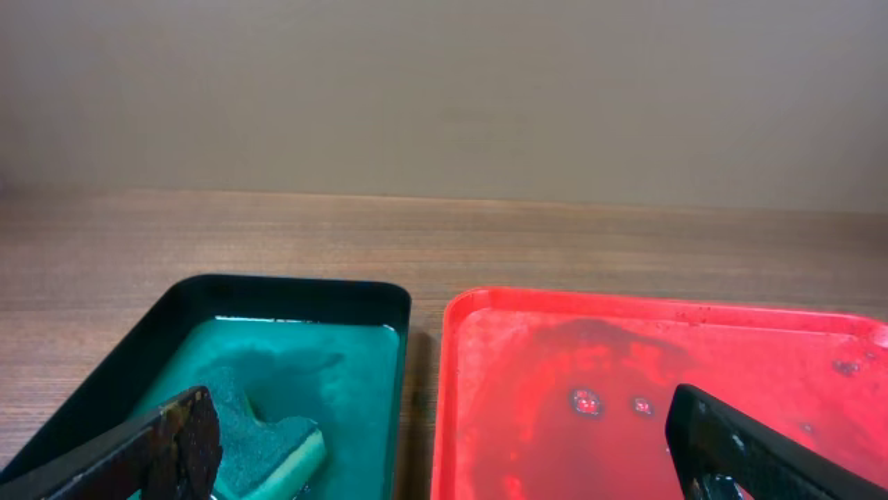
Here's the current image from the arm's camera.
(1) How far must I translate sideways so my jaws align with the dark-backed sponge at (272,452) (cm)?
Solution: 9 cm to the left to line up with the dark-backed sponge at (272,452).
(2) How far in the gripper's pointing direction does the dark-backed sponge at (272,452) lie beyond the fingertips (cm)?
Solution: Around 10 cm to go.
